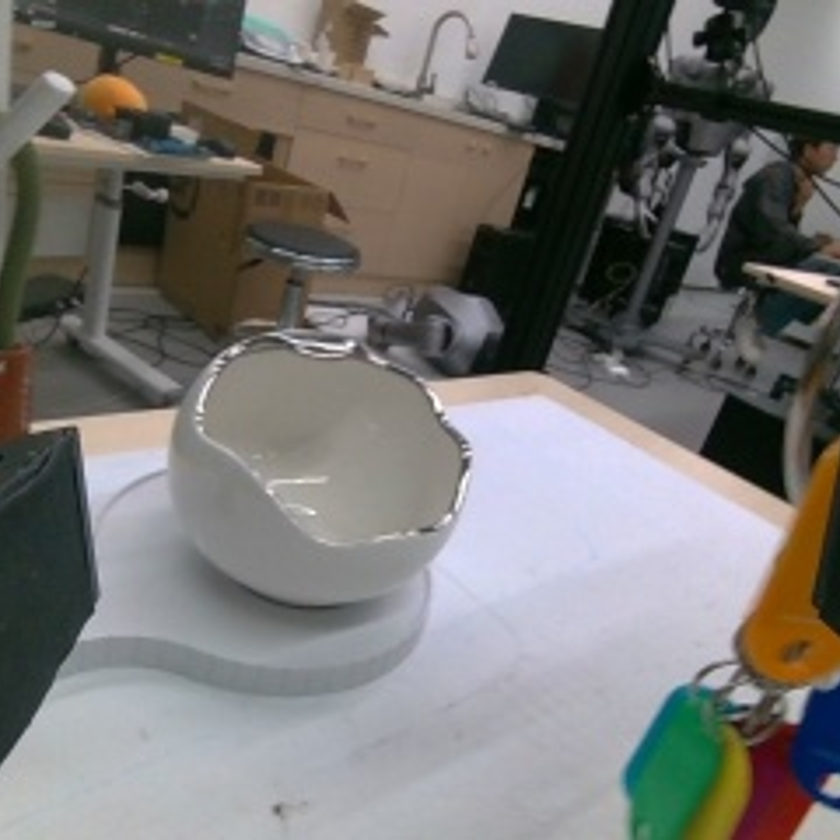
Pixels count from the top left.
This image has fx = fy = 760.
How wide is the white egg-shaped bowl near (320, 460) where the fingers would close on it? In cm, please. Round it.
Just about 12 cm.
